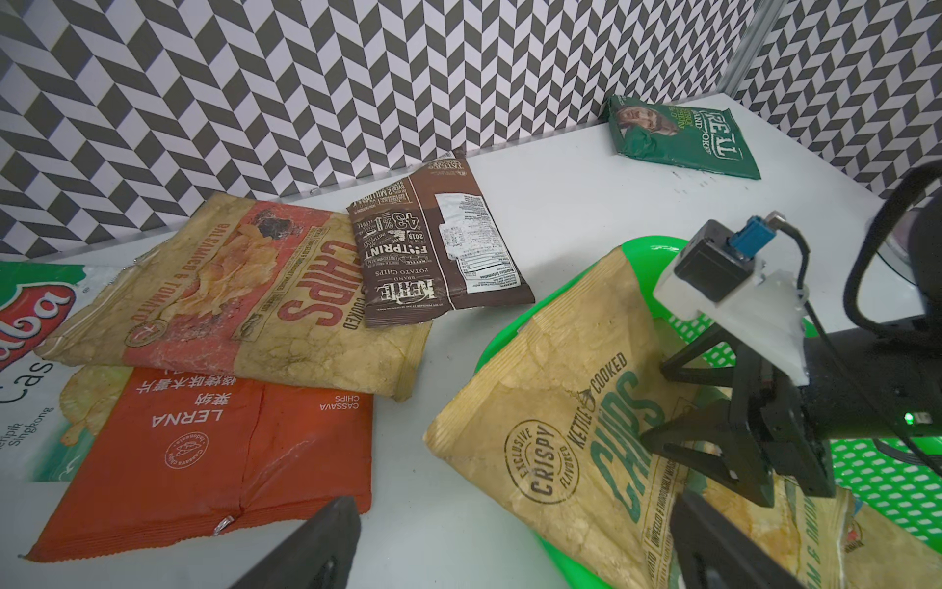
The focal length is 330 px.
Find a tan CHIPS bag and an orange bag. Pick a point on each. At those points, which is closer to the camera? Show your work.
Tan CHIPS bag: at (243, 299), depth ≈ 29.5 cm
Orange bag: at (214, 455), depth ≈ 24.1 cm
Compare the depths: 24.1 < 29.5
Closer to the camera: orange bag
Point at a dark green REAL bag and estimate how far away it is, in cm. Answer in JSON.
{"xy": [678, 136], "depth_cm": 54.4}
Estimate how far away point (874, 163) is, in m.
0.553
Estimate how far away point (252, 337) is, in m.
0.270
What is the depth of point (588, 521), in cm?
18.6
